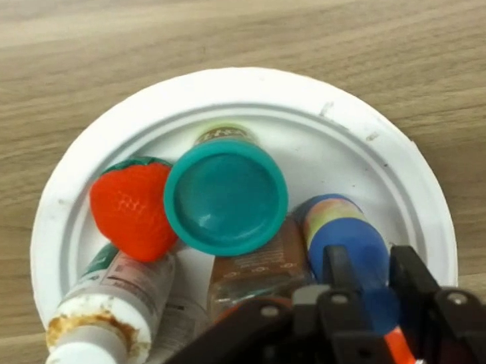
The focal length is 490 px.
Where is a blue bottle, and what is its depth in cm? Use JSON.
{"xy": [351, 235], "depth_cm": 19.4}
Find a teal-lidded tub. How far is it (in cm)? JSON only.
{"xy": [226, 196], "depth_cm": 20.1}
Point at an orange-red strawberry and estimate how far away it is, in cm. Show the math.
Position in the image: (130, 212)
Opposite edges: (128, 166), (137, 260)
Span in the image = √((137 − 128)² + (260 − 166)²) = 94 px
Physical span ≈ 4.3 cm
Depth = focal length × physical span ÷ span in the image = 490 × 4.3 ÷ 94 = 22.4 cm
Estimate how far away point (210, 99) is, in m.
0.221
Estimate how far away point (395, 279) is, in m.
0.166
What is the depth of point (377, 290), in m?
0.166
